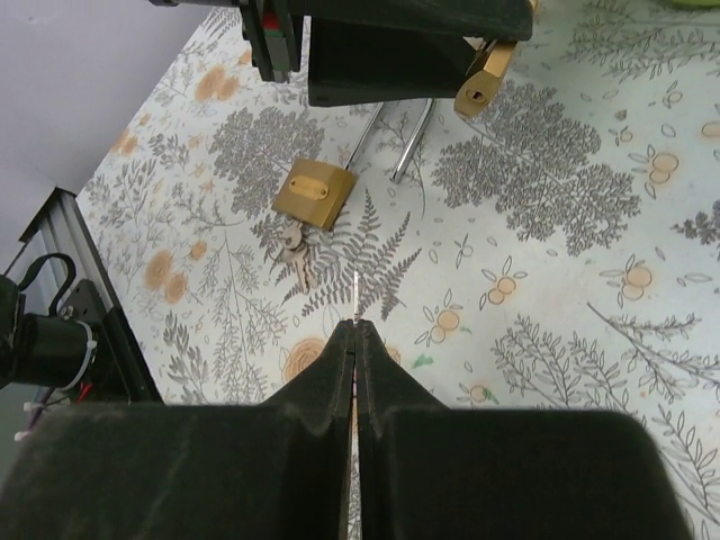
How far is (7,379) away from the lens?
0.359 metres

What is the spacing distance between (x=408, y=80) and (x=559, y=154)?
11.0 cm

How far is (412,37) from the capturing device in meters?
0.183

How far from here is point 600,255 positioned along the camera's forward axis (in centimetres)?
21.6

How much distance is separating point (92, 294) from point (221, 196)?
189 millimetres

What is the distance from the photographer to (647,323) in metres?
0.196

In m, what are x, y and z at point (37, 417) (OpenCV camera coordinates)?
(-0.329, 0.146, 0.446)

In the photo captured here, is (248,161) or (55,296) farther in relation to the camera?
(55,296)

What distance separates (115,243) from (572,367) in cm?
46.5

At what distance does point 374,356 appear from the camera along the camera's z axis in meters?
0.109

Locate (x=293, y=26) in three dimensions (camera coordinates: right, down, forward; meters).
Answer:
(-0.022, -0.083, 0.146)

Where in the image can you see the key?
[357,299]

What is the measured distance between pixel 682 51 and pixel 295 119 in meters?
0.273

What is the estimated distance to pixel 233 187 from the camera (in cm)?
39.7

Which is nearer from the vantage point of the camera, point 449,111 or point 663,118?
point 663,118

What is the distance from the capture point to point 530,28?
0.145 m

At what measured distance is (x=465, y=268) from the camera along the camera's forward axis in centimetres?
25.2

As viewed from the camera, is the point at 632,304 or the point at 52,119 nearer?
the point at 632,304
